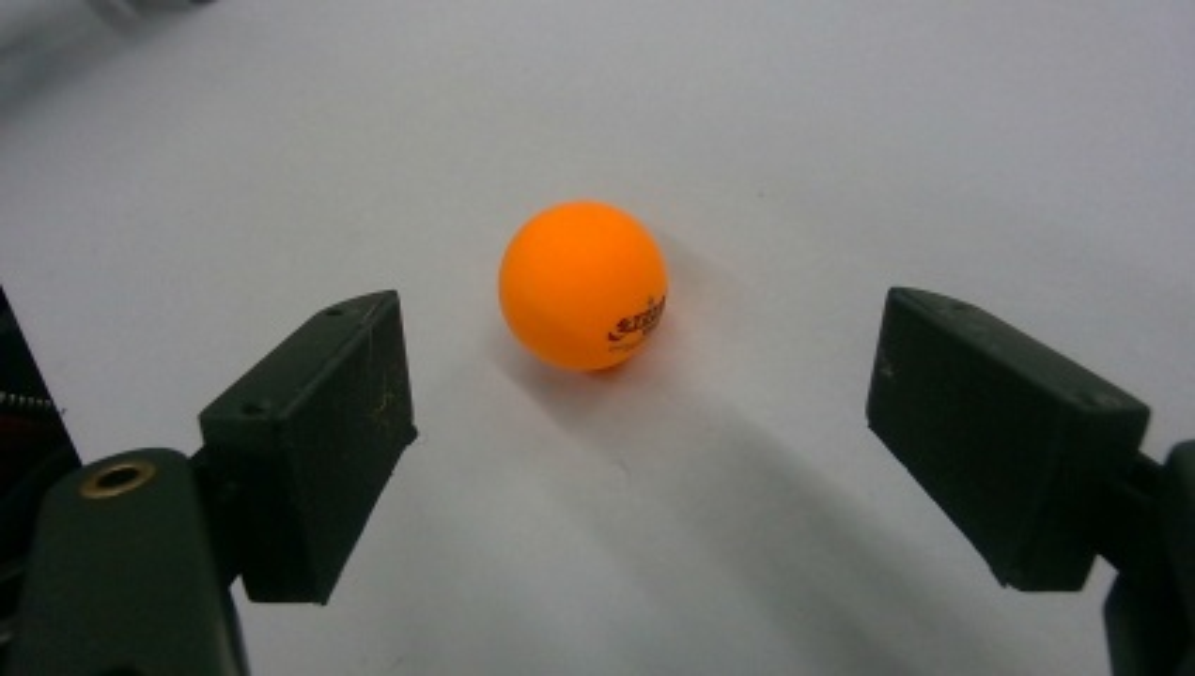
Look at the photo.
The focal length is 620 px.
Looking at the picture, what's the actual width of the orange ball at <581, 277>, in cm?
3.7

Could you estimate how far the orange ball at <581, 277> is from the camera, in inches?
5.0

